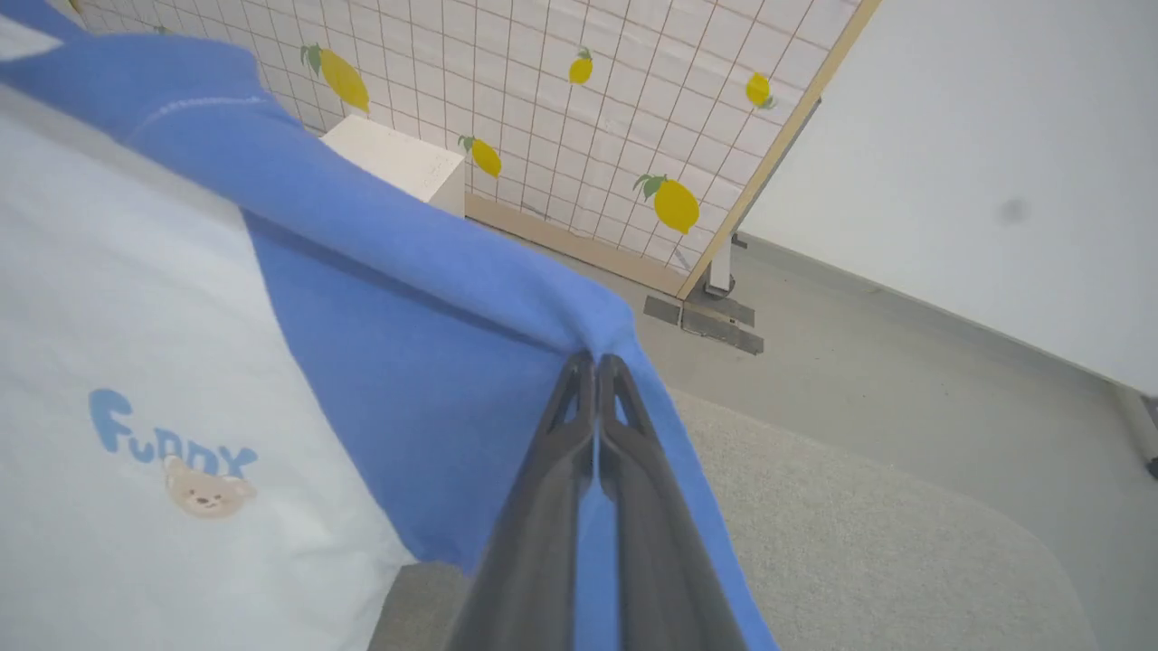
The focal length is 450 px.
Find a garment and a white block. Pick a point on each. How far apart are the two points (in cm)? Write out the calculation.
Garment: pixel (331, 326), depth ≈ 13.0 cm
White block: pixel (416, 165), depth ≈ 74.4 cm
Difference in the image plane ≈ 33.2 cm
Depth difference = 74.4 - 13.0 = 61.4 cm
Straight-line distance = √(difference in the image plane² + depth difference²) = √(33.2² + 61.4²) = 69.8 cm
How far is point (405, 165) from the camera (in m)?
0.74
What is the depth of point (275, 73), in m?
0.76
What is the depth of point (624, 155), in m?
0.69
